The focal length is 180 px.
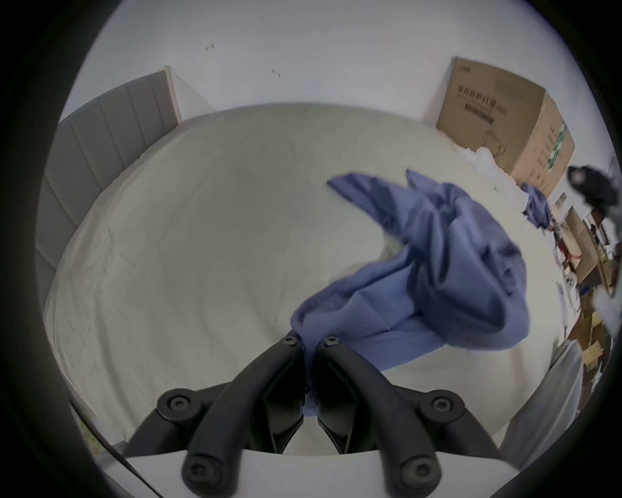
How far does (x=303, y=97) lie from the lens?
2.376 ft

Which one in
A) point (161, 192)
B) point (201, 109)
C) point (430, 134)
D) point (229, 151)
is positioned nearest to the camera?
point (161, 192)

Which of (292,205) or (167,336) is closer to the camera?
(167,336)

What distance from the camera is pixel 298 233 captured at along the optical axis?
0.230 meters

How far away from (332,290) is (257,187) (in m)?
0.208

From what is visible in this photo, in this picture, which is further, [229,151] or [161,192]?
[229,151]

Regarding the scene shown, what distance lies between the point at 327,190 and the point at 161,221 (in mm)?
284

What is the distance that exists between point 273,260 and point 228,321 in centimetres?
8.4

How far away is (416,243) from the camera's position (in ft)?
0.647

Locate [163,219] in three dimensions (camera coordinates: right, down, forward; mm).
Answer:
(-249, -51, 241)

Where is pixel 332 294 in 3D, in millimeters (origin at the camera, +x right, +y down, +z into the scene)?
(21, 45, 179)

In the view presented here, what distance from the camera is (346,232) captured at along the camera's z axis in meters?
0.235

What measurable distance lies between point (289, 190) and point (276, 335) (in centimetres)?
21.3

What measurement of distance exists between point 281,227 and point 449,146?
791mm

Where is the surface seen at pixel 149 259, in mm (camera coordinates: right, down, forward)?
(-231, 15, 196)

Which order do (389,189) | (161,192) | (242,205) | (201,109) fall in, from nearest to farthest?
(389,189)
(242,205)
(161,192)
(201,109)

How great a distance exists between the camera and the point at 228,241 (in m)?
0.219

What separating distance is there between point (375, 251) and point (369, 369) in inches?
6.80

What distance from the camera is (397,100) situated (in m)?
0.696

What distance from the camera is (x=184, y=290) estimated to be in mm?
177

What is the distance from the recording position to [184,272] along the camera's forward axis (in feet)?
0.624

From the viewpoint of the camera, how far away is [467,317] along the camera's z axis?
0.409ft

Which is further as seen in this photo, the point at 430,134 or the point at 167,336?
the point at 430,134
